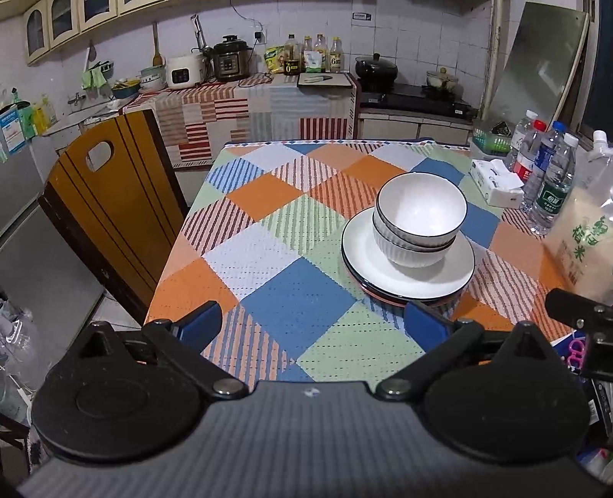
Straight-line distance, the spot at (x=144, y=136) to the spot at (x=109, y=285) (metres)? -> Estimated: 0.384 metres.
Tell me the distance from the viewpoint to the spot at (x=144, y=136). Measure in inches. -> The depth is 24.4 inches.
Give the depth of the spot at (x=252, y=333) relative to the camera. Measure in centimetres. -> I'd estimate 35.7 centimetres.
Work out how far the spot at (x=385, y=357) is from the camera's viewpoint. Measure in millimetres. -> The spot at (x=385, y=357) sits about 327 millimetres away.
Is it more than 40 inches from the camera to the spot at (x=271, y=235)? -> no
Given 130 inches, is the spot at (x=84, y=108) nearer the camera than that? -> yes
